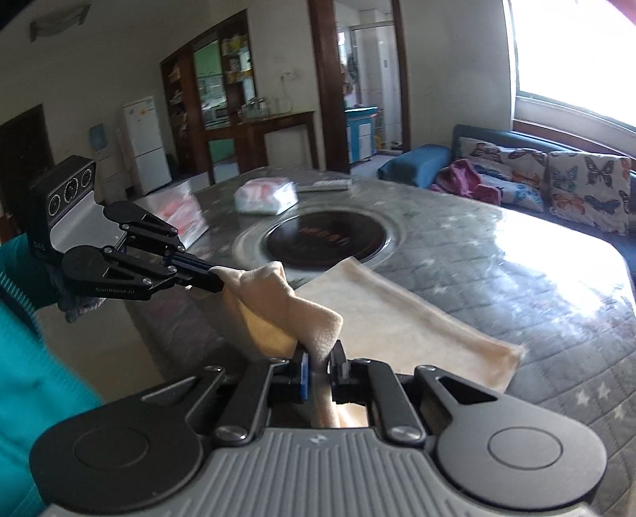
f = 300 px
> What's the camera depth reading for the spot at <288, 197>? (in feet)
2.2 feet
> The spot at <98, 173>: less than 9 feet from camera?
no
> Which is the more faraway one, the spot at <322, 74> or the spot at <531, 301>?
the spot at <322, 74>
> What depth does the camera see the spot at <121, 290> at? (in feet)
0.6 feet
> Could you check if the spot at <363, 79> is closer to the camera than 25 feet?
yes
